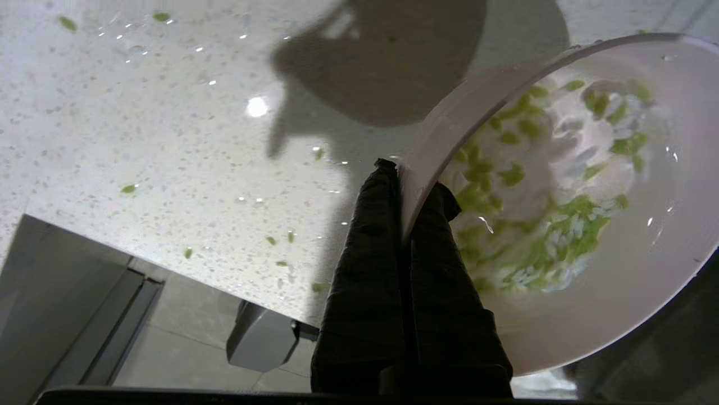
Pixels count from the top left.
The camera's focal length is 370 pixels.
**Question:** Looking at this photo, what's the depth of the spot at pixel (x=32, y=75) in cm? No need to be exact.
**Answer:** It's 21 cm away.

**Question:** Depth estimate for the spot at pixel (x=202, y=341), please. (in cm) No need to be exact.
**Answer:** I'd estimate 156 cm.

**Question:** How far off is the spot at pixel (x=244, y=283) from whoever took this picture in cm? No need to be exact.
**Answer:** It's roughly 29 cm from the lens.

**Question:** Measure how far the spot at pixel (x=191, y=100) and the spot at pixel (x=32, y=75) are from each other. (in cm) No need to be exact.
**Answer:** Roughly 9 cm in a straight line.

**Question:** the depth at the spot at pixel (x=208, y=205) in cm? No need to be exact.
**Answer:** Maybe 26 cm.

**Question:** For this image, determine the depth of the spot at pixel (x=250, y=324). (in cm) No need to be exact.
**Answer:** I'd estimate 118 cm.

**Question:** Which sits further from the lens, the spot at pixel (x=191, y=100) or the spot at pixel (x=527, y=169)?
**Answer:** The more distant is the spot at pixel (x=191, y=100).

